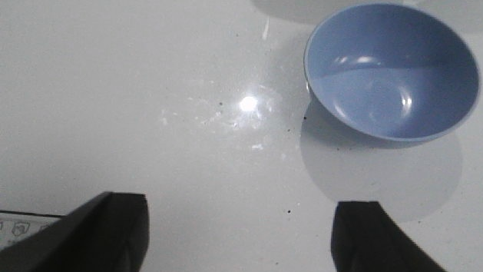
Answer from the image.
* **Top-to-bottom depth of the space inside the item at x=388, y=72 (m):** 0.054 m
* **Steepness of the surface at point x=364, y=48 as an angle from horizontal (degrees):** 60 degrees
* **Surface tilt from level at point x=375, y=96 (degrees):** 3 degrees
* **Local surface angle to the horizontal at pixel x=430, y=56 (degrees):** 66 degrees
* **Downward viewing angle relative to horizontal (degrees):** 63 degrees
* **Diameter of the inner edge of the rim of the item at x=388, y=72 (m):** 0.128 m
